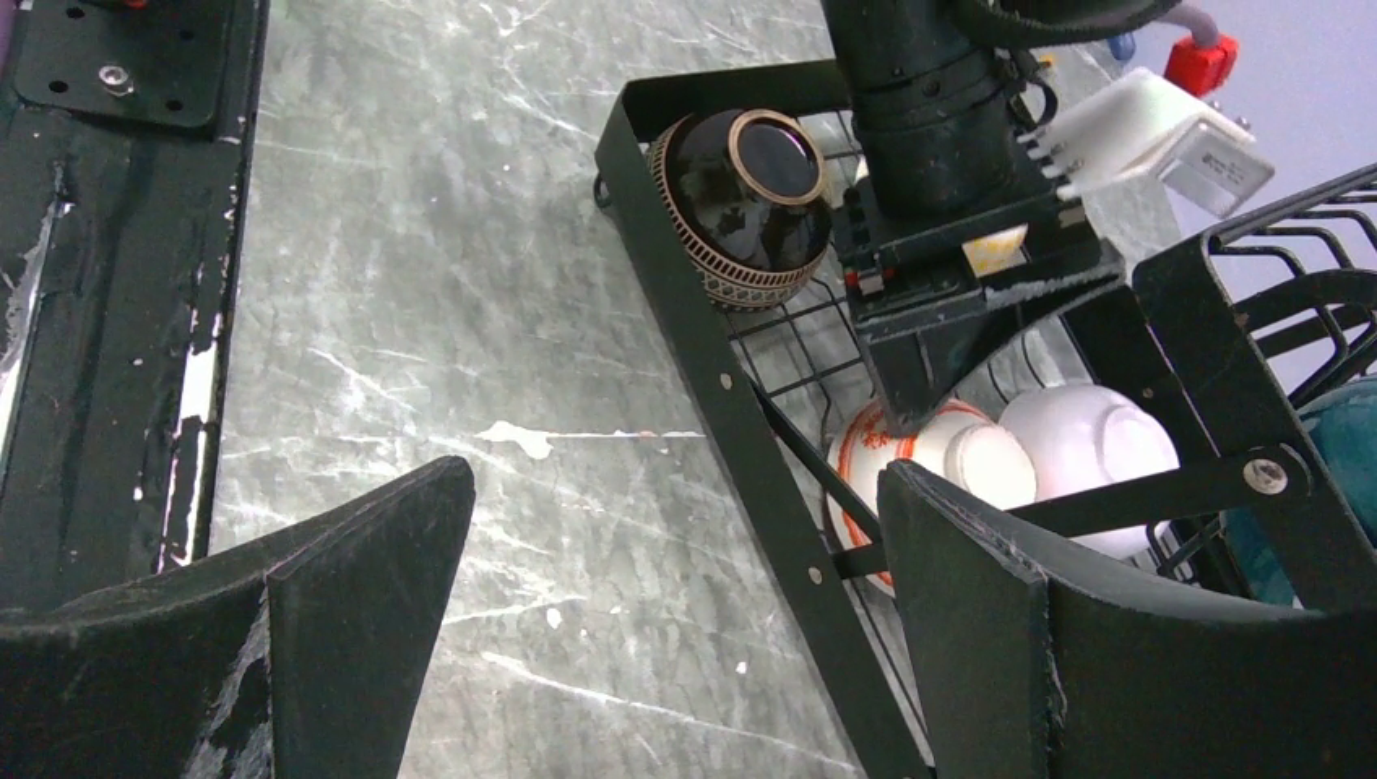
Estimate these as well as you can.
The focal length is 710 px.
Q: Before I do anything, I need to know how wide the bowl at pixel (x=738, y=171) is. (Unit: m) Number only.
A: 0.079
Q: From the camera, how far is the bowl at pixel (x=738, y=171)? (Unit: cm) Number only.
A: 32.8
